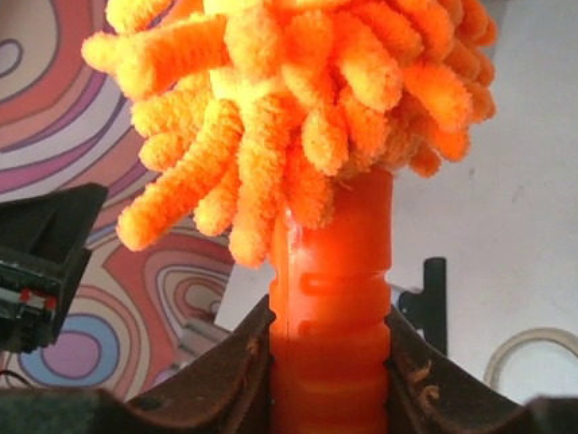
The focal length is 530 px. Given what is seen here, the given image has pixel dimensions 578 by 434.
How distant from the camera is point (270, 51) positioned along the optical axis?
3.23 inches

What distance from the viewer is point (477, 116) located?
0.104 m

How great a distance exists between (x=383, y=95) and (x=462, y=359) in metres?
0.416

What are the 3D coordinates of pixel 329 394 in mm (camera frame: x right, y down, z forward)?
(8, 33, 97)

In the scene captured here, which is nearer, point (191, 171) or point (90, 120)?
point (191, 171)

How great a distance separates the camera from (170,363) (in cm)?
76.2

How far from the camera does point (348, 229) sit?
3.94 inches

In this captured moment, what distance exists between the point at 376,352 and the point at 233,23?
0.063 metres

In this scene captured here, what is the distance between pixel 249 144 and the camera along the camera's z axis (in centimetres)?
8.7

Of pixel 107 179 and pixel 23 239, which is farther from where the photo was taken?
pixel 107 179

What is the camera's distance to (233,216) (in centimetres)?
9.3

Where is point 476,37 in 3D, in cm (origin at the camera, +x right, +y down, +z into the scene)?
(3.8, -3.6, 10.6)

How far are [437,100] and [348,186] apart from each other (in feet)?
0.072

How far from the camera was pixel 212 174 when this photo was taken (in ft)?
0.289

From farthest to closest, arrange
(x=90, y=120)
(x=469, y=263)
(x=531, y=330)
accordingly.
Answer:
(x=90, y=120) > (x=469, y=263) > (x=531, y=330)

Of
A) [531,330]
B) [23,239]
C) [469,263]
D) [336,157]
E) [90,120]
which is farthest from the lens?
[90,120]

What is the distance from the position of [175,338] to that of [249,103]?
0.717 metres

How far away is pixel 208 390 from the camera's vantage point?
0.270 feet

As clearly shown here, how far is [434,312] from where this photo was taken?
47.5 cm

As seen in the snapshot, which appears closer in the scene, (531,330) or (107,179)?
(531,330)

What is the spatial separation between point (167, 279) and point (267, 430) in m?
0.673

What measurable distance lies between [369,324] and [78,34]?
648mm

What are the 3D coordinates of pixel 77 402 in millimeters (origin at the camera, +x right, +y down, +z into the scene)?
(-14, 12, 36)
